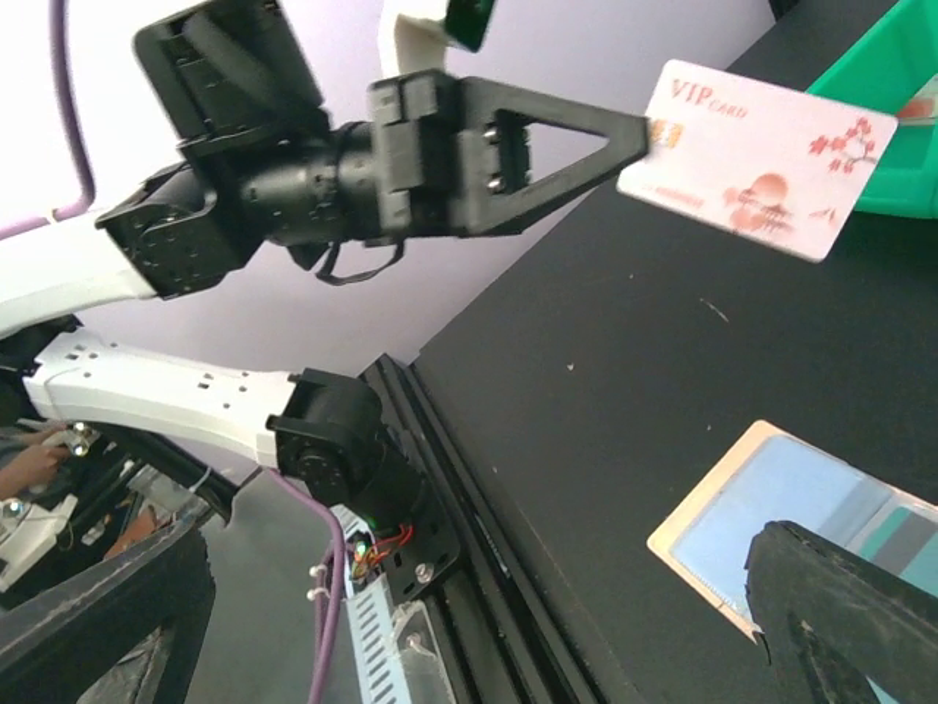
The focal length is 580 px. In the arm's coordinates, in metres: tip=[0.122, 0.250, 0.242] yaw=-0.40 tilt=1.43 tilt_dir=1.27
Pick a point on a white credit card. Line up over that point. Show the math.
White credit card: pixel (767, 162)
Going straight down, the gripper lands: below the picture
Error right in the picture ~ 0.097 m
Error up in the picture ~ 0.159 m
Picture right, in the arm's axes = (cos(yaw), sin(yaw)) = (cos(-0.40), sin(-0.40)) = (0.921, -0.389)
Picture up, in the arm's axes = (-sin(yaw), cos(yaw)) = (0.389, 0.921)
Move = error right * picture right + error up * picture up = 0.097 * (0.921, -0.389) + 0.159 * (0.389, 0.921) = (0.151, 0.109) m
New position = tip + move = (0.122, 0.250) + (0.151, 0.109) = (0.273, 0.359) m
Length of the move = sqrt(0.151**2 + 0.109**2) = 0.186 m
Already lined up (within 0.02 m)? 0.186 >= 0.02, so no
